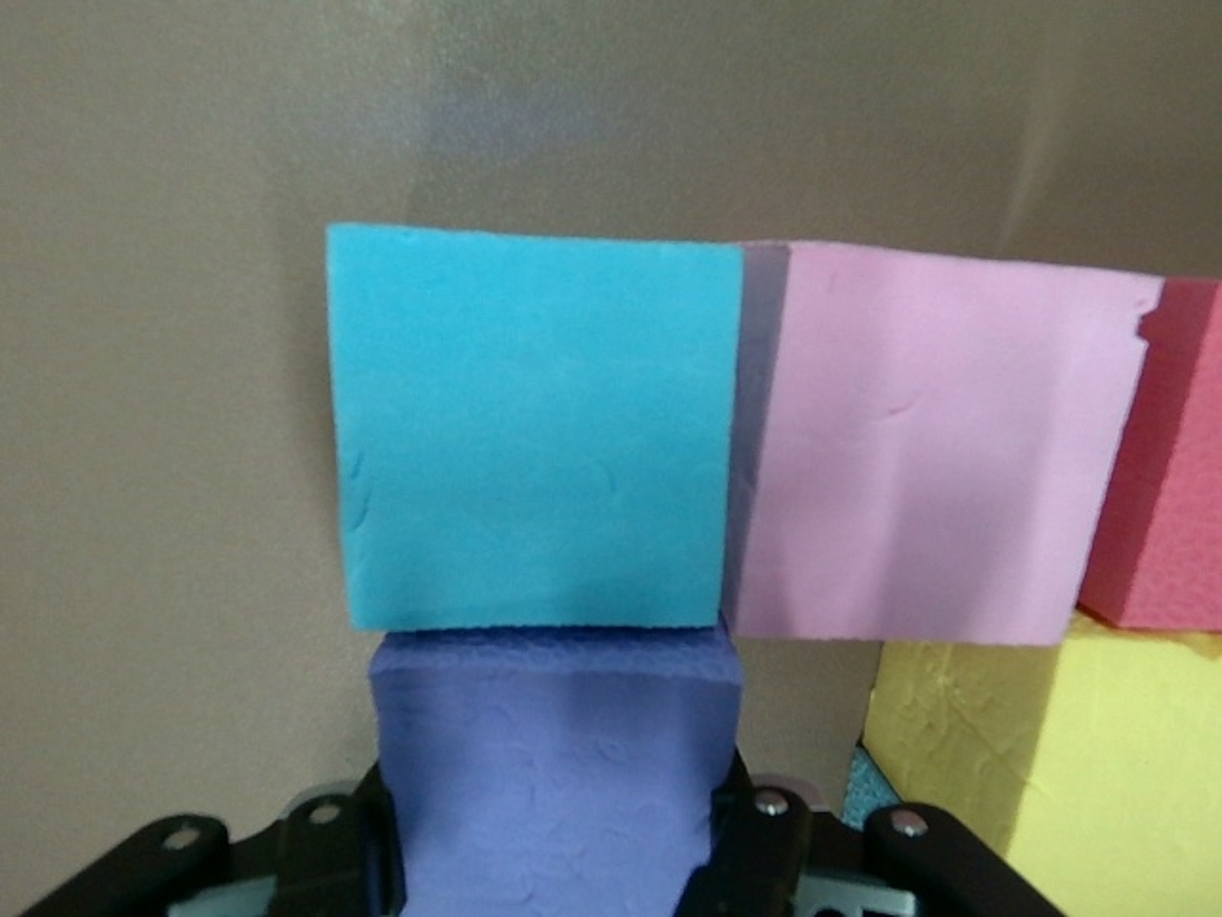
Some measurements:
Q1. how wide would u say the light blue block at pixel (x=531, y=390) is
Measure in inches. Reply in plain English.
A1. A gripper closing on the light blue block at pixel (x=531, y=390) needs an opening of about 2.2 inches.

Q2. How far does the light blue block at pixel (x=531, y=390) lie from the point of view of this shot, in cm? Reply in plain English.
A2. From the viewpoint of this photo, the light blue block at pixel (x=531, y=390) is 10.3 centimetres away.

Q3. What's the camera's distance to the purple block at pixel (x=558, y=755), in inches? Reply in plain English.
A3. From the lens, the purple block at pixel (x=558, y=755) is about 4.3 inches away.

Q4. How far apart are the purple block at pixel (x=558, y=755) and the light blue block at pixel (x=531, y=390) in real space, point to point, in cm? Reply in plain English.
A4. The actual distance between the purple block at pixel (x=558, y=755) and the light blue block at pixel (x=531, y=390) is close to 5.4 centimetres.

